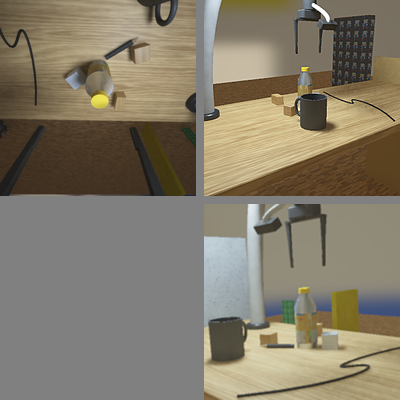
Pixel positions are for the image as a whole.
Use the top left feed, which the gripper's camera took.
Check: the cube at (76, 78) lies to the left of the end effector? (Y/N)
Y
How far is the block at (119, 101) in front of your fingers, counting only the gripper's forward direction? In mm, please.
181mm
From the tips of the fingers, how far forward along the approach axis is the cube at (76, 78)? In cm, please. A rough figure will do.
18cm
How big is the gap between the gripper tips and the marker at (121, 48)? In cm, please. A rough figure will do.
22cm
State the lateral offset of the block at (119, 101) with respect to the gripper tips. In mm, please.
right: 80mm
